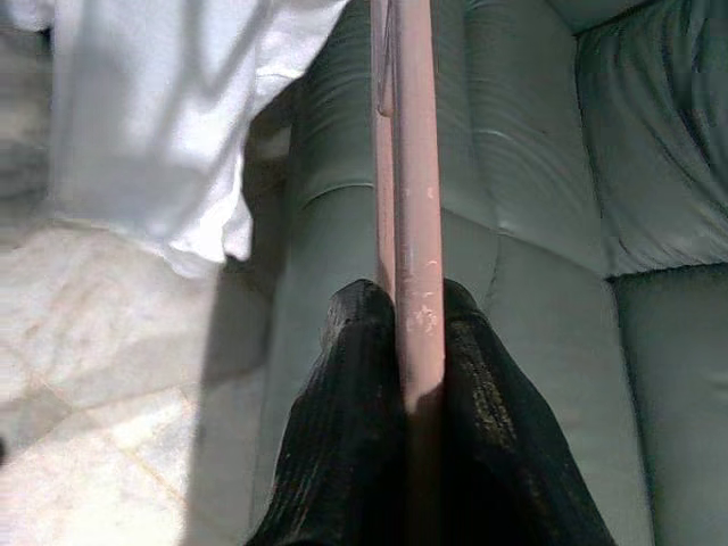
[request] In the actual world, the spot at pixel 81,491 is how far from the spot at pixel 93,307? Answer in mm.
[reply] 267 mm.
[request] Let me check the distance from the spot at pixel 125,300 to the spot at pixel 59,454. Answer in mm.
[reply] 237 mm.
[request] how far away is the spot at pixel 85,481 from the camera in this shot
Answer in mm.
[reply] 653 mm.
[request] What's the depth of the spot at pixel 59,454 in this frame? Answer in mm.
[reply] 648 mm.
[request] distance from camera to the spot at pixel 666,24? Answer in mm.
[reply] 781 mm.
